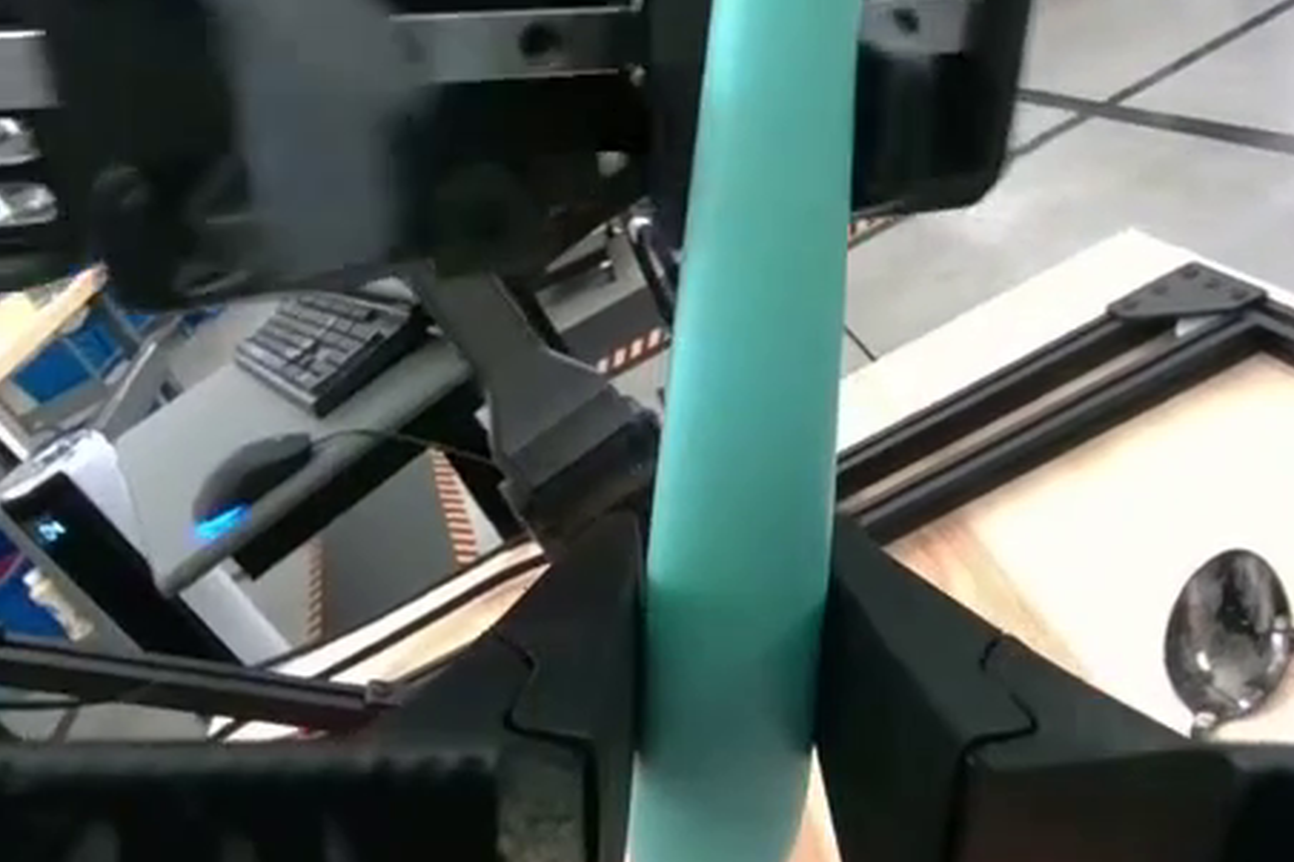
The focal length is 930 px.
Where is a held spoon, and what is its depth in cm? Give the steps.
Pixel: (748, 310)
Edges: (669, 389), (837, 402)
Span in the image = √((837 − 669)² + (402 − 389)²) = 169 px
Real span ≈ 1.5 cm
Distance = focal length × real span ÷ span in the image = 930 × 1.5 ÷ 169 = 8.3 cm
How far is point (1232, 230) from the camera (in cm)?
205.2
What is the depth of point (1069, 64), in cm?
323.8
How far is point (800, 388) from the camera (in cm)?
8.4
